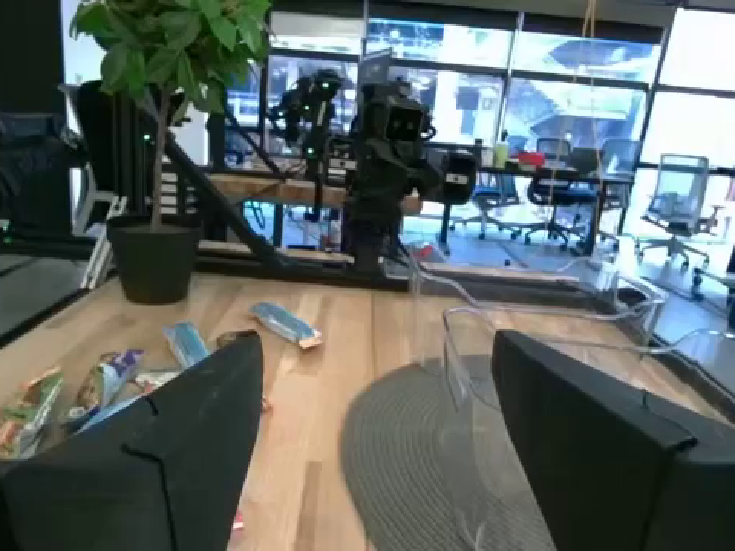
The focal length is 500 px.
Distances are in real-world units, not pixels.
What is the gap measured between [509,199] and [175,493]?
499.4cm

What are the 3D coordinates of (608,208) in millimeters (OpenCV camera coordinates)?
(2274, -630, 4794)

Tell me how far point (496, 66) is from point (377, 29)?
1.181 metres

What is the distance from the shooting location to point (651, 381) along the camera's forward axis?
564mm

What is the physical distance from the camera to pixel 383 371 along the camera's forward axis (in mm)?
520

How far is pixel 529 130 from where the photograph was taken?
4757mm

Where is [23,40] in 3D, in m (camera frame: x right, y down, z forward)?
(-1.175, -0.803, 1.632)

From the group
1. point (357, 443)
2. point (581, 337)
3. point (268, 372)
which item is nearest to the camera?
point (357, 443)

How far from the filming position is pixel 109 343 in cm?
51.2

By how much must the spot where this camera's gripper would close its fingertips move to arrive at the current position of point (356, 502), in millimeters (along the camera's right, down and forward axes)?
(-14, 136, 228)

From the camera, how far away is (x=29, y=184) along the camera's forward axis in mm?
785

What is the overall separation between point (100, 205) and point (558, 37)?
16.024ft

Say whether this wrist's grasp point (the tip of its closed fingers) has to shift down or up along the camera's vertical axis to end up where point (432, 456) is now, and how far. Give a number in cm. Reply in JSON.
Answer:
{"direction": "down", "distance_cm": 12.4}

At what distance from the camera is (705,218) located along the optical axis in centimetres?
439.5

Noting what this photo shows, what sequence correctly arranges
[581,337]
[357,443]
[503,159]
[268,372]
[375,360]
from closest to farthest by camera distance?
1. [357,443]
2. [268,372]
3. [375,360]
4. [581,337]
5. [503,159]

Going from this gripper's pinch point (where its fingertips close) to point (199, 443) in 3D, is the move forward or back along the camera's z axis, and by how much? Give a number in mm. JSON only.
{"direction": "back", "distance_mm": 41}

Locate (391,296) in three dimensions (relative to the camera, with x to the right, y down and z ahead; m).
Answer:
(0.035, 0.031, 0.757)

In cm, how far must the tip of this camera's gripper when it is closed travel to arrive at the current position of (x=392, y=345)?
48.1

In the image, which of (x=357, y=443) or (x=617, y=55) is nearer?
(x=357, y=443)

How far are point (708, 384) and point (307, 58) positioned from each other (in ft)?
16.673

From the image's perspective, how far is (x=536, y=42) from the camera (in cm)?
463.2

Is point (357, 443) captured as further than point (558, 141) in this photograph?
No

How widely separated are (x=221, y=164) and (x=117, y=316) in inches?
67.88

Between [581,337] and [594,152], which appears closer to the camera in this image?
[581,337]

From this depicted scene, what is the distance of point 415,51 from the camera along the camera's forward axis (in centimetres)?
472.6

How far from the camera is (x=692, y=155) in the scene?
4495 mm

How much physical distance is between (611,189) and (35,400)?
514.0cm
